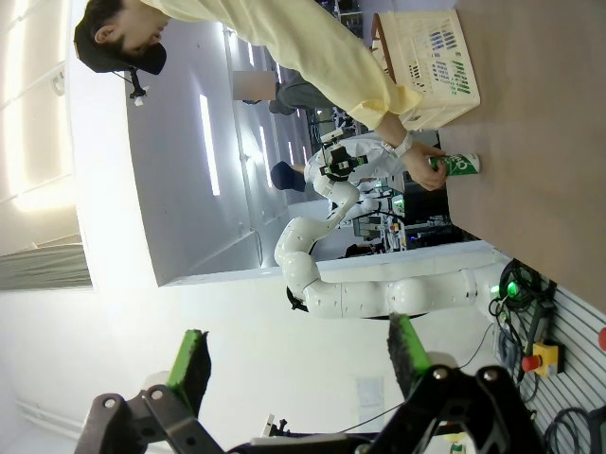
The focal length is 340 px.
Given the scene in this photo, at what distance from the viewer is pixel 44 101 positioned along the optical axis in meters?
2.50

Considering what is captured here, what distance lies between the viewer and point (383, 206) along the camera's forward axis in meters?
3.13

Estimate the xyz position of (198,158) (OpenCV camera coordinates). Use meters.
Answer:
(-0.916, -0.679, 2.923)

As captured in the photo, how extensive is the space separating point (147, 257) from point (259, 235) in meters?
2.23

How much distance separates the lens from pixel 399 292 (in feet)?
3.01

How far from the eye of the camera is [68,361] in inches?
88.24

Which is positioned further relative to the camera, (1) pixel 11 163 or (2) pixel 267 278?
(1) pixel 11 163

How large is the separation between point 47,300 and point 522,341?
301.4 cm

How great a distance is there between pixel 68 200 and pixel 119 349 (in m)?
1.51

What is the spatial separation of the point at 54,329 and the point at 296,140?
565.5 centimetres

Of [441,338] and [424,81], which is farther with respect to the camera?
[441,338]

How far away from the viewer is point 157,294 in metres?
2.09

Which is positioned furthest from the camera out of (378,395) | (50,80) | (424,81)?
(50,80)

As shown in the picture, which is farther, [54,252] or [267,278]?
[54,252]

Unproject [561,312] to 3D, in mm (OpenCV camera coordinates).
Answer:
(618, 187, 621)

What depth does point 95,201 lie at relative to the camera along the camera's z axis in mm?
2049

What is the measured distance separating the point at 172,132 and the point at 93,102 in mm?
720

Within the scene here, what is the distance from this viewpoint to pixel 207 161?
3.09 metres

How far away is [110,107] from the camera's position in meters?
1.97

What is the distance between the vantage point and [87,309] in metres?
2.16

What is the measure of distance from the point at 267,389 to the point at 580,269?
2075 mm

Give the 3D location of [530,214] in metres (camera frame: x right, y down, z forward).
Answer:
(0.432, -0.036, 0.535)

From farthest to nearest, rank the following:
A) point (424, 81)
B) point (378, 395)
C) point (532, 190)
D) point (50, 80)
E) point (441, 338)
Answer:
1. point (50, 80)
2. point (378, 395)
3. point (441, 338)
4. point (424, 81)
5. point (532, 190)
